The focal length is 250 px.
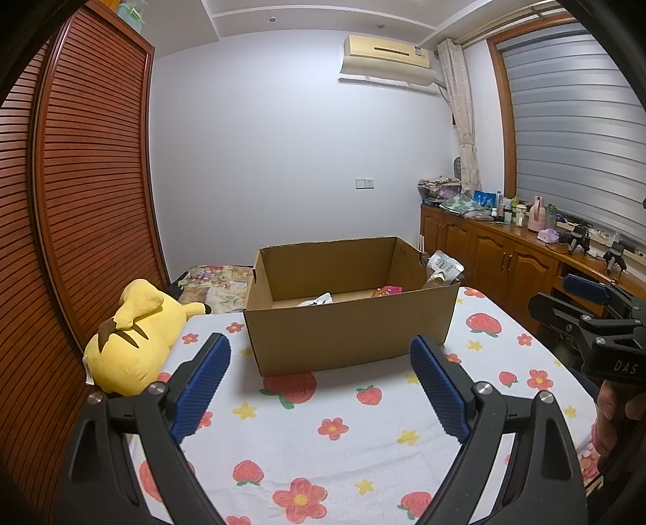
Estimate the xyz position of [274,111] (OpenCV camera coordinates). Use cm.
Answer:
(-39.3, -131.6, 176.2)

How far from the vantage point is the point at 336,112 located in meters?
1.844

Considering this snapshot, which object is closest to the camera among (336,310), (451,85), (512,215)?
(336,310)

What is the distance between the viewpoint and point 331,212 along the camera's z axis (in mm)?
2179

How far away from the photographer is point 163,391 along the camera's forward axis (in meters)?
0.065

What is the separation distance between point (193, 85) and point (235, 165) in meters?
0.919

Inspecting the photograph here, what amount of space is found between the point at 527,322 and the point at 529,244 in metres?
0.465

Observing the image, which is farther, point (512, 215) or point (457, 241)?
point (457, 241)

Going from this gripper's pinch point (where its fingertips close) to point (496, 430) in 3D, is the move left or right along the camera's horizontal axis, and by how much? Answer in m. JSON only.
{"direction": "right", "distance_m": 0.052}

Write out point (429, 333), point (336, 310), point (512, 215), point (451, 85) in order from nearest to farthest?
point (336, 310), point (429, 333), point (512, 215), point (451, 85)

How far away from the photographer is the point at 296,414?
0.909 feet

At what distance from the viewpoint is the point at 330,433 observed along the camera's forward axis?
0.249m

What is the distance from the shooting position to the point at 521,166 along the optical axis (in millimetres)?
1362

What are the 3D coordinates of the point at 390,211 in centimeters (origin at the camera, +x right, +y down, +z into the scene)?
(65.7, -54.4, 225.8)

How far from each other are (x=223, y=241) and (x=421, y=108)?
2292 mm

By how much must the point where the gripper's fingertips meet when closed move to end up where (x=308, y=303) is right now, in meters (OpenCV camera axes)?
(-0.026, 0.035, 0.365)

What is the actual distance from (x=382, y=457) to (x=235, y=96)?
234.1cm

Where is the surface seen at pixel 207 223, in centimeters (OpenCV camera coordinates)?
(-100.8, -39.3, 202.1)

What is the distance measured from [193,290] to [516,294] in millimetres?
1847

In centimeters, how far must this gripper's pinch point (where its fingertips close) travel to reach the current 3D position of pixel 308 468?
19.8

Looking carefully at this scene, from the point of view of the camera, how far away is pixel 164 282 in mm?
1139

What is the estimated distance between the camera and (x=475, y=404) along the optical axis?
63 mm

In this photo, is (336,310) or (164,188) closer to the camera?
(336,310)

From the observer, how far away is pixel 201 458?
0.203 m

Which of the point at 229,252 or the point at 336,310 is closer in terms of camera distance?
the point at 336,310

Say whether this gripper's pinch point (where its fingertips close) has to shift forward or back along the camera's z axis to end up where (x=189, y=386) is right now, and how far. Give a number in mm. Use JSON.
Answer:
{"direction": "back", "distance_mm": 59}

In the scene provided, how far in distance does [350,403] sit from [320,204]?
6.524ft
